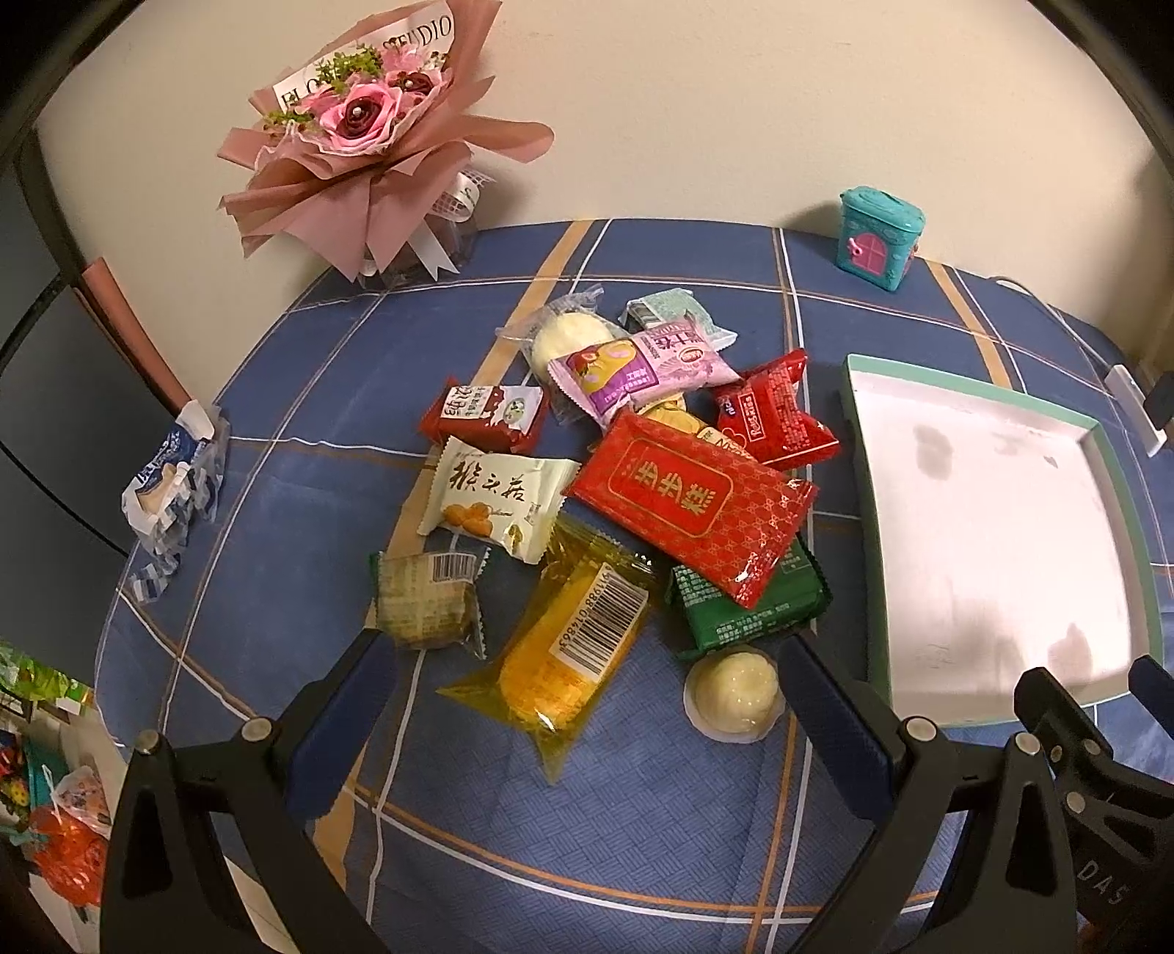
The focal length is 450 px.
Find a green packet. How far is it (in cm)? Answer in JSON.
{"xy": [756, 605], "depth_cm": 18.3}
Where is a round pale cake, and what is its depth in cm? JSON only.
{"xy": [731, 696], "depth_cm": 15.8}
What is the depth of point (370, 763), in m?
0.189
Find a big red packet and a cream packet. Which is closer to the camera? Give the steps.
Big red packet: pixel (694, 500), depth ≈ 19.7 cm
Cream packet: pixel (495, 505), depth ≈ 24.3 cm
Compare the depths: 19.7 < 24.3
Closer to the camera: big red packet
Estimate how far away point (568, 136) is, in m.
0.381
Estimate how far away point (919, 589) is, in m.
0.191
